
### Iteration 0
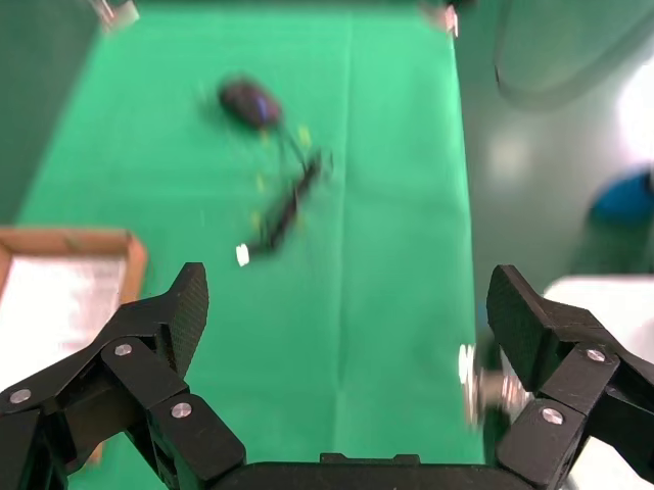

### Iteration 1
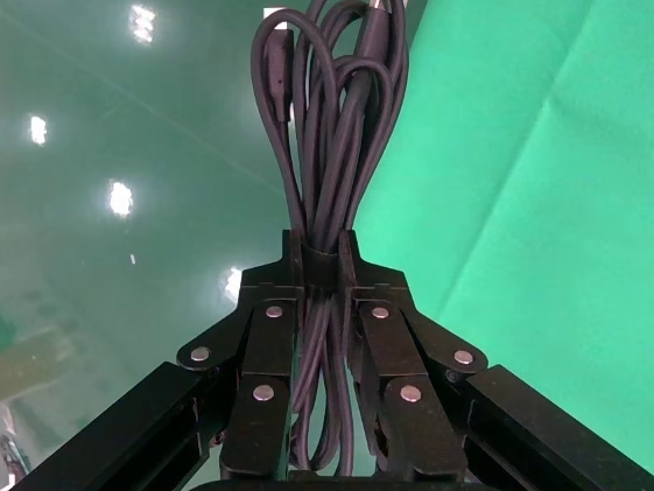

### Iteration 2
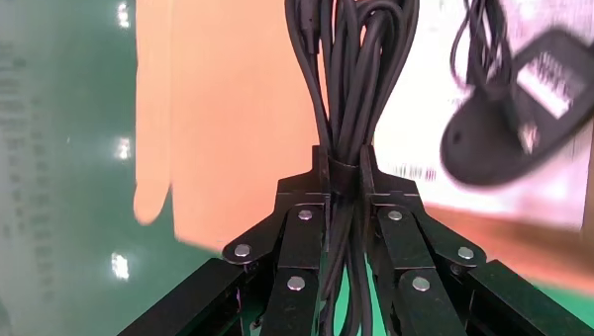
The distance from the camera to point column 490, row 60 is 26.0cm.
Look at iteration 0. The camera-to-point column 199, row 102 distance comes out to 63.9cm.
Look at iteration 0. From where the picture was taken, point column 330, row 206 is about 55.1cm away.
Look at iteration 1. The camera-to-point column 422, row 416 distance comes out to 9.1cm.
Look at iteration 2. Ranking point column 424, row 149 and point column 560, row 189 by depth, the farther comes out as point column 424, row 149.
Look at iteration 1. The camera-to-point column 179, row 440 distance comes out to 9.7cm.
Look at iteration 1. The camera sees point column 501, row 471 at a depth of 10.0cm.
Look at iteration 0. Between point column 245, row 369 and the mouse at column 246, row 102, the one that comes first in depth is point column 245, row 369.
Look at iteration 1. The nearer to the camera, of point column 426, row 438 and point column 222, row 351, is point column 426, row 438.
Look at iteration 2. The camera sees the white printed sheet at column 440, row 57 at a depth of 28.2cm.
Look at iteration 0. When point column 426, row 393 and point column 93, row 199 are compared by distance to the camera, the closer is point column 426, row 393.
